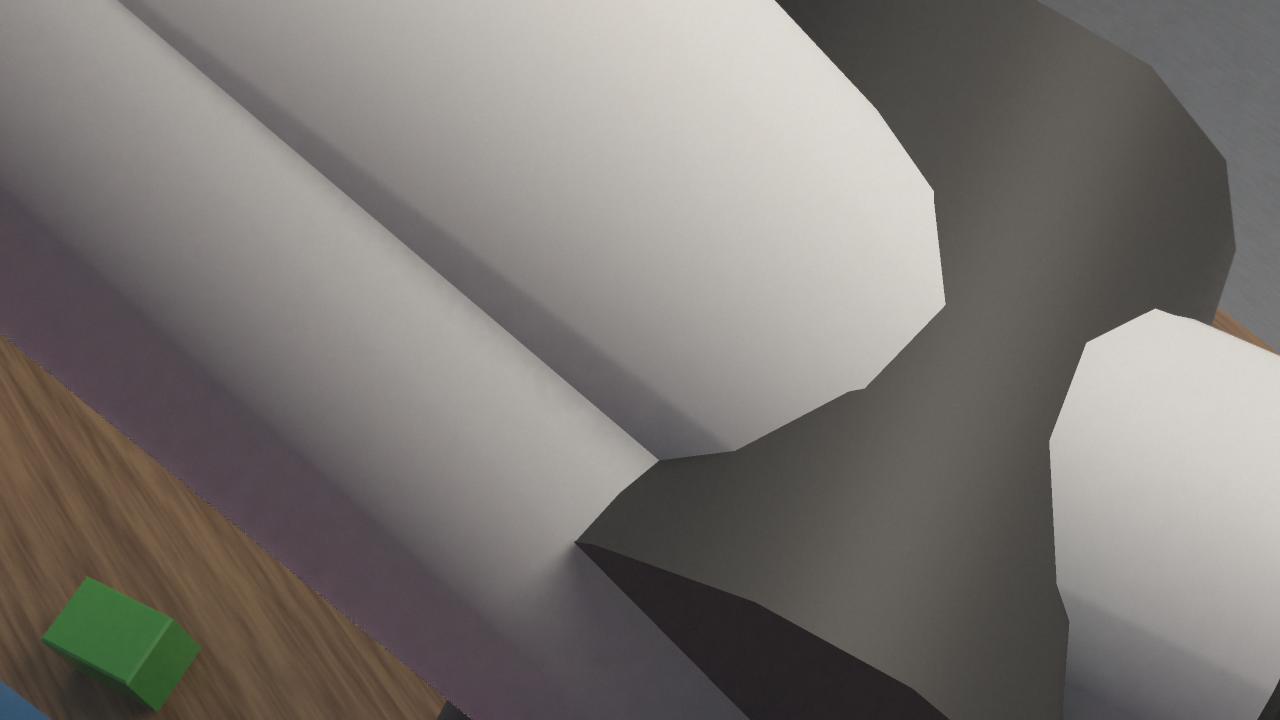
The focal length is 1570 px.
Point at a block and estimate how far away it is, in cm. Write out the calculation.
Position in the image: (121, 643)
Edges: (61, 611), (182, 674)
Size in pixels = √((182 − 61)² + (674 − 611)²) = 136 px
Real size ≈ 4.2 cm
Distance from the camera = focal length × real size / size in pixels = 1570 × 4.2 / 136 = 48.5 cm
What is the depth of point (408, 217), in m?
0.168
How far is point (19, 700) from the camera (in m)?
0.448
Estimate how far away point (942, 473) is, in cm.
20.1
